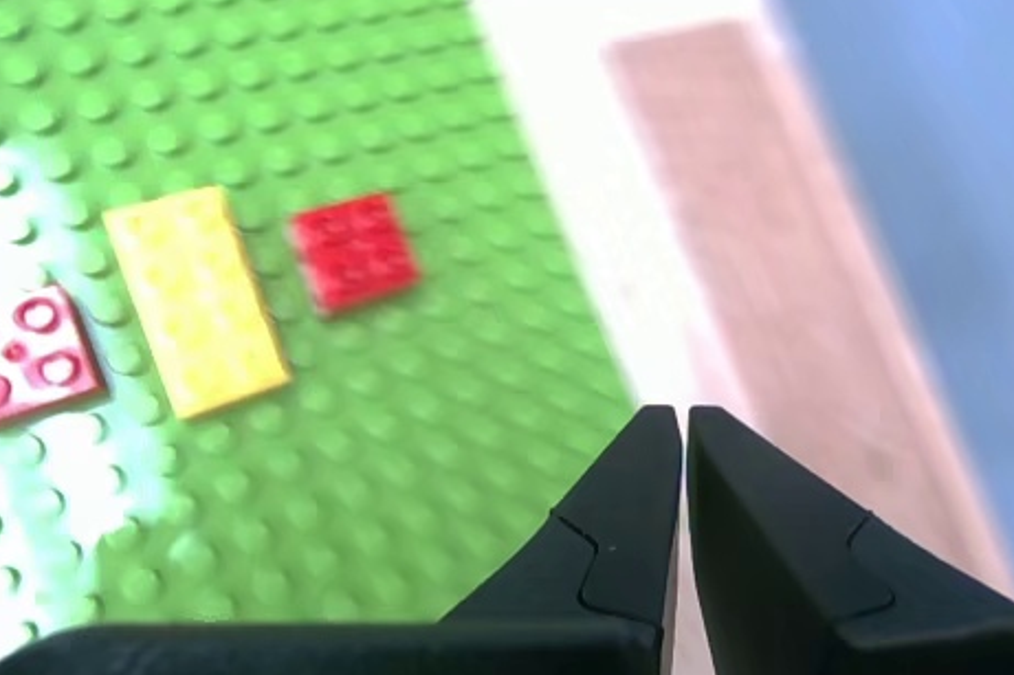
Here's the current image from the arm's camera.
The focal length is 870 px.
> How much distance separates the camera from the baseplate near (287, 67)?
Around 30.5 centimetres.
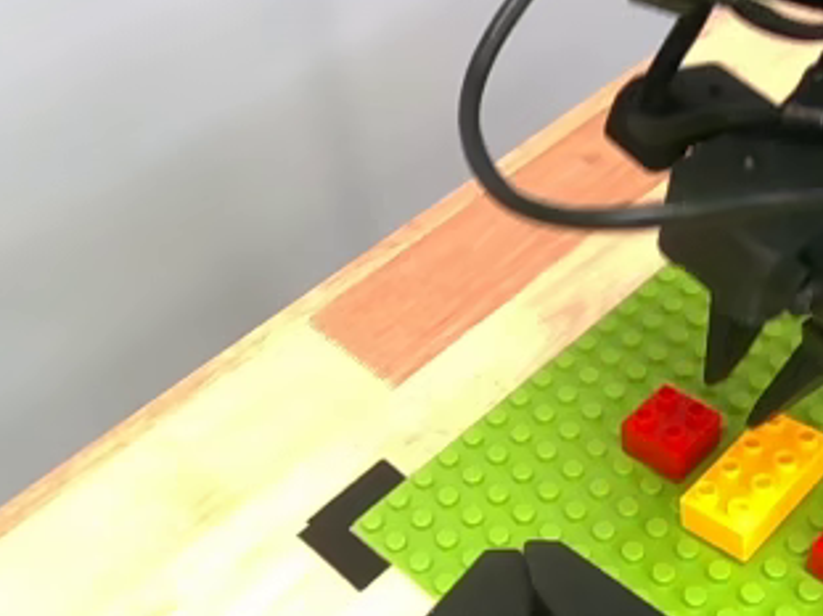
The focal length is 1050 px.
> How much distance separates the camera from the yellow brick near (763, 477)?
Around 43.1 centimetres.
